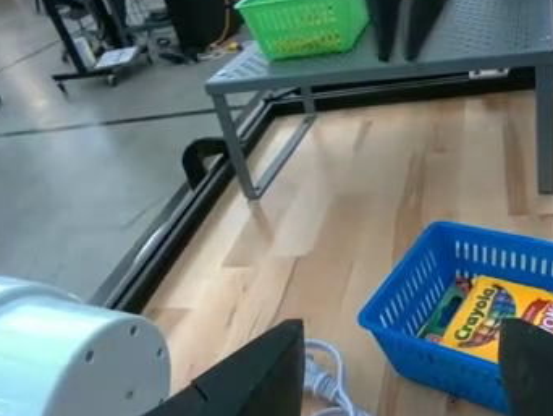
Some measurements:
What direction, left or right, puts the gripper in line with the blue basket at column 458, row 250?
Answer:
right
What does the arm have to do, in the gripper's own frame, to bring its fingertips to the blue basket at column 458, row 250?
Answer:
right: 6.3 cm, down: 7.8 cm and forward: 26.2 cm
